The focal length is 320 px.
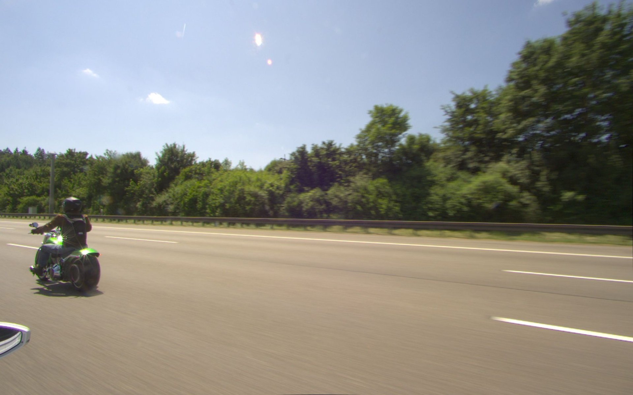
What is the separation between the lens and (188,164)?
4166cm

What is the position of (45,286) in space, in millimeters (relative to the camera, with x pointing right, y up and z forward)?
(-5084, -1502, 6051)

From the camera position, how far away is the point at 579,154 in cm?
1760

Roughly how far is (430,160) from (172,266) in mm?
22015

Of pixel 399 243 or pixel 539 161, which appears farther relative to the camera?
pixel 539 161

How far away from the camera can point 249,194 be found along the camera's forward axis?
98.0ft

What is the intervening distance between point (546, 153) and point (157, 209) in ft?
123

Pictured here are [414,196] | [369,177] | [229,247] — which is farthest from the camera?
[369,177]

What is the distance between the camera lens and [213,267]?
7902mm

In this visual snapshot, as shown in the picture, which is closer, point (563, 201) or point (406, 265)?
point (406, 265)

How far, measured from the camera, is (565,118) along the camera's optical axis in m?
19.9

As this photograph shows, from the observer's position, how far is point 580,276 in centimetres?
693

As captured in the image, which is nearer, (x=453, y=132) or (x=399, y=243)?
(x=399, y=243)

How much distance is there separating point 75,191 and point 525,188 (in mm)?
56448

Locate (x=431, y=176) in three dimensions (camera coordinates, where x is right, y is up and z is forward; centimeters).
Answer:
(810, 182, 2285)

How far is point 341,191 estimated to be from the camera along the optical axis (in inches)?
1006

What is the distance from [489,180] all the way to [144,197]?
121 ft

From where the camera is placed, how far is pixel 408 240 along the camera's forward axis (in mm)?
14338

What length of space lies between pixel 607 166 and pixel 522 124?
5.36m

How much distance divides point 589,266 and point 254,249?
955 centimetres

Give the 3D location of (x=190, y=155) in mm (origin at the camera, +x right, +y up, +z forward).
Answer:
(-16266, 5951, 41630)

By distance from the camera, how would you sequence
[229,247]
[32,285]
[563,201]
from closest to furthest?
[32,285] < [229,247] < [563,201]

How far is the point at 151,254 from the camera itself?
9975 millimetres
